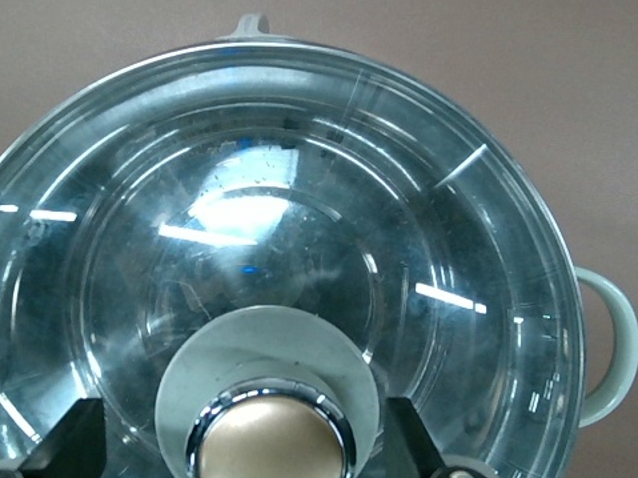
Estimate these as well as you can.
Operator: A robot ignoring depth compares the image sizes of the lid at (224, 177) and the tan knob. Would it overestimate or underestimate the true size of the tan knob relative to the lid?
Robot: Overestimate.
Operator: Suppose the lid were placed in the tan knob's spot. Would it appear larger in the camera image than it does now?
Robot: Yes.
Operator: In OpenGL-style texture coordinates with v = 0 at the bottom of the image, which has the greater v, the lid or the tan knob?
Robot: The lid.
